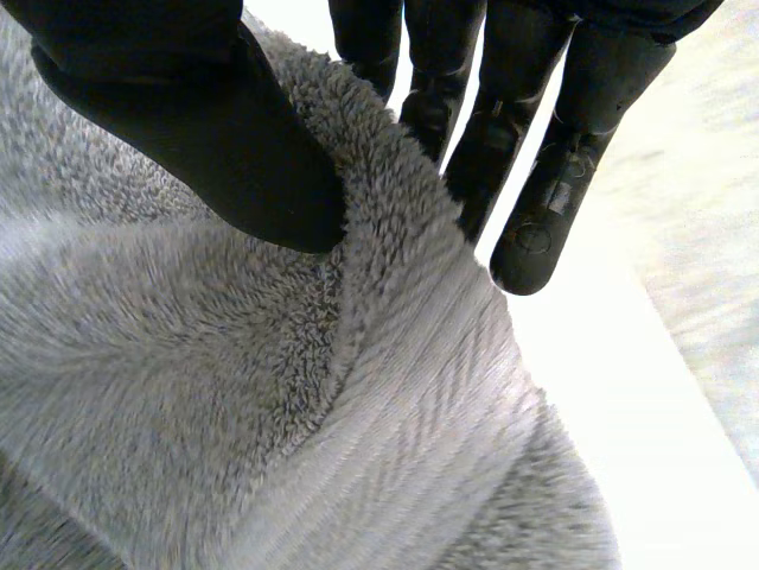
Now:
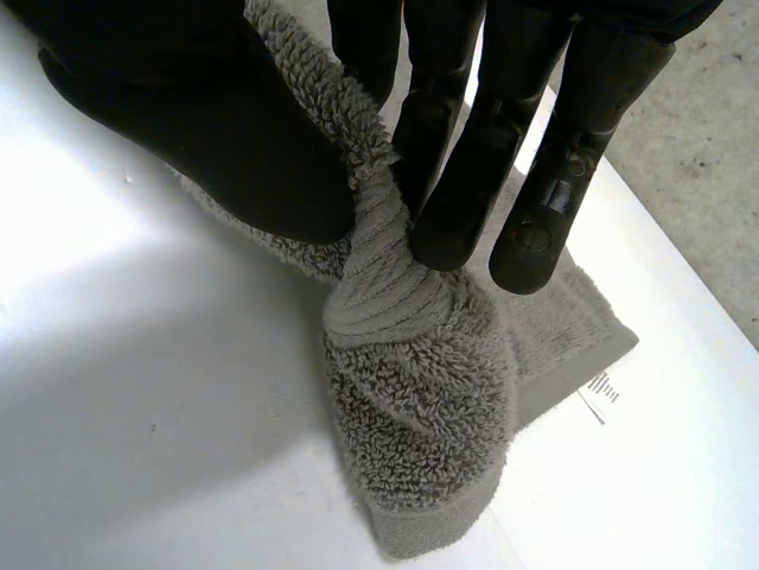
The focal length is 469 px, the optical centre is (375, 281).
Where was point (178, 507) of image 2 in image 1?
out of view
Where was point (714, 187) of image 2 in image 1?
out of view
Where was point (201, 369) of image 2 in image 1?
out of view
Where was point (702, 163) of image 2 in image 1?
out of view
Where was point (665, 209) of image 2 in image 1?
out of view
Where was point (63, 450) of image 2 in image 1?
out of view
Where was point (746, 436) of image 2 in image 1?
out of view
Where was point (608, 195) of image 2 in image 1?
[727, 526]
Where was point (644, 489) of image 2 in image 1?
out of view
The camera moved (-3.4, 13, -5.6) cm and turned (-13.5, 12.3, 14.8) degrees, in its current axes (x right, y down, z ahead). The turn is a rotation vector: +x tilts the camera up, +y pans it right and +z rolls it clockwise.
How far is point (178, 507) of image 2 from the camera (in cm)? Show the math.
In image 1: out of view, so can't triangulate
Depth ≈ 12.3 cm
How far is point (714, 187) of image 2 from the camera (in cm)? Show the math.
In image 1: out of view, so can't triangulate
Depth ≈ 55.6 cm
